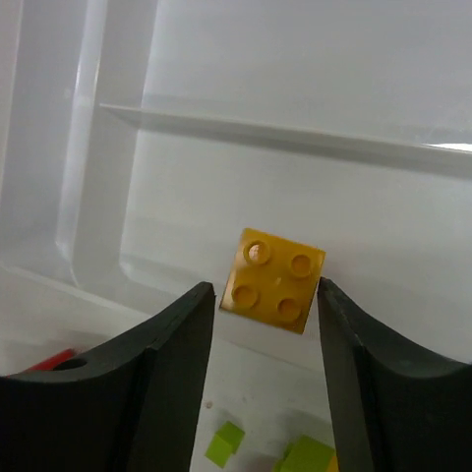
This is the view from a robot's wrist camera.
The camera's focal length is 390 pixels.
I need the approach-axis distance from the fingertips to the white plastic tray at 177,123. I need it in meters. 0.104 meters.
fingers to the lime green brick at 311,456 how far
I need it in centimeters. 10.5 centimeters.
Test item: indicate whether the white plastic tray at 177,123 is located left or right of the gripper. Left.
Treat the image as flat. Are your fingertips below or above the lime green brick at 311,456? Above.
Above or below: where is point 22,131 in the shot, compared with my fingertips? Above.
